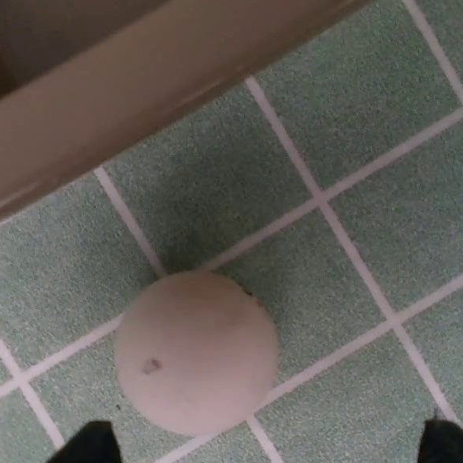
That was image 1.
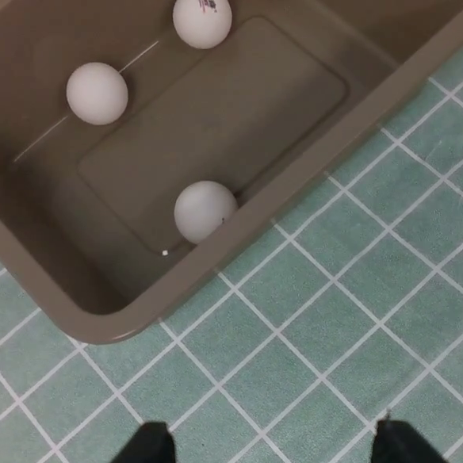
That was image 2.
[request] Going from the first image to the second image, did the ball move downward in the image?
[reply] No
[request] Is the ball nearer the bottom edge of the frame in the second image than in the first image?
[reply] No
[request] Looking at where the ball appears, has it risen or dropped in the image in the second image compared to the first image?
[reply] Risen
